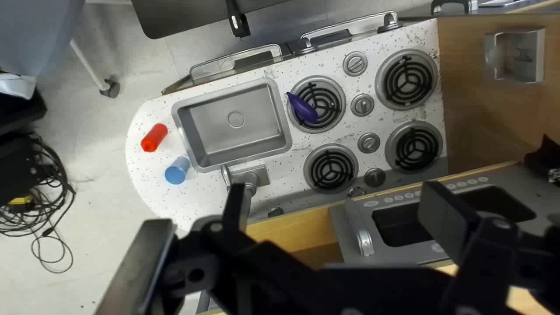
Query: Could you work out the distance between the play kitchen near (476, 122) and the toy microwave near (391, 220)? Roughly is fine. Spell it out.
Result: thirty centimetres
Query: Which of the toy microwave near (391, 220) and the spot at pixel (170, 115) is at the front, depth-wise?
Result: the toy microwave near (391, 220)
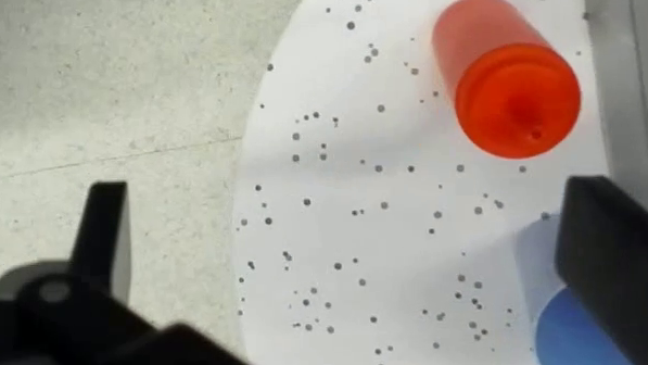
Query: Could you work out the distance between the blue cup near (573, 335) and the spot at pixel (32, 98)? Roughly is fine. Spell it out.
Result: eighty-one centimetres
Query: Which of the sauce bottle near (511, 79) and the spot at pixel (86, 142) is at the front, depth-wise?
Result: the sauce bottle near (511, 79)
